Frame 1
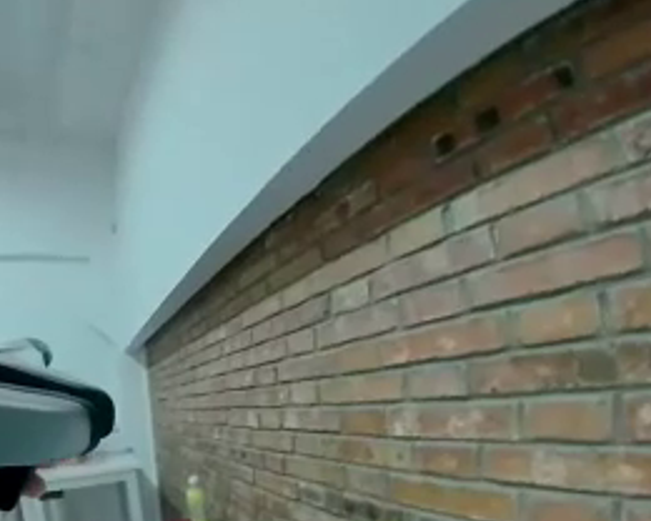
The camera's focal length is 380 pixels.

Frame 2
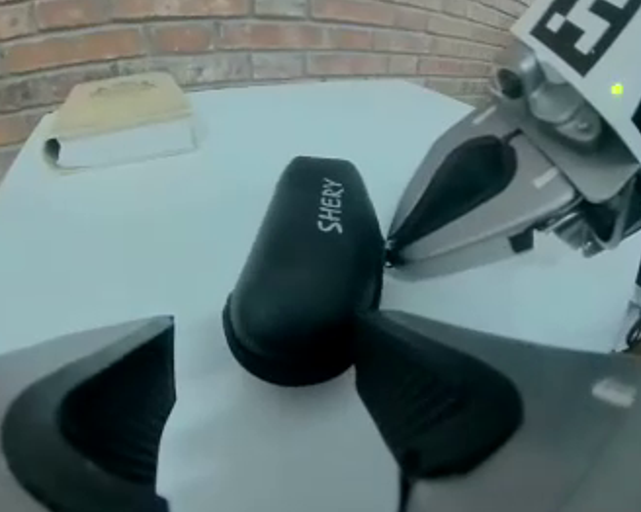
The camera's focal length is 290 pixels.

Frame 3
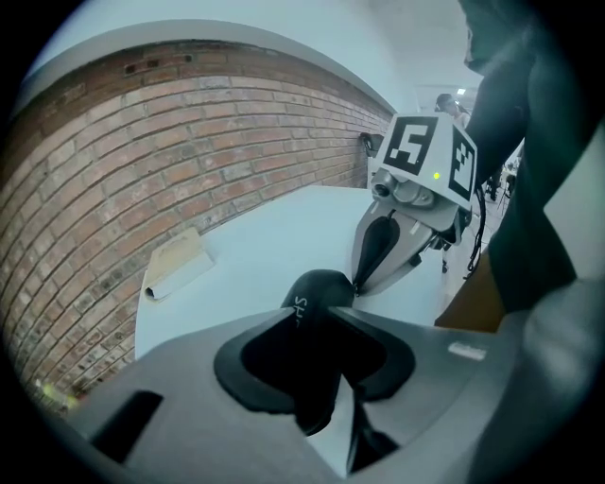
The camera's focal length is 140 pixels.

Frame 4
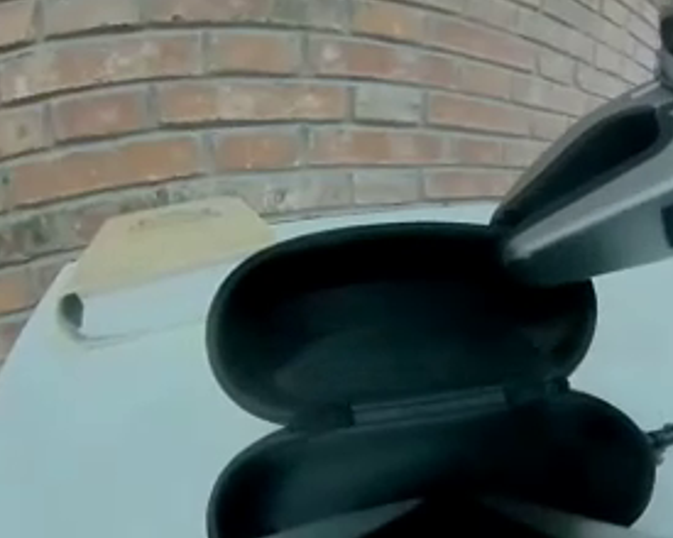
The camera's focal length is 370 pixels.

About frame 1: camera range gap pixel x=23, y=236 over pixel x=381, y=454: 165 centimeters.
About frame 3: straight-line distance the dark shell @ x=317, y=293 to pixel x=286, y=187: 61 centimeters.
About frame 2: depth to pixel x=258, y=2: 38 centimeters.
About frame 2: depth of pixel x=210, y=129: 33 centimeters.
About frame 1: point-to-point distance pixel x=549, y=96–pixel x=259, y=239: 77 centimeters.
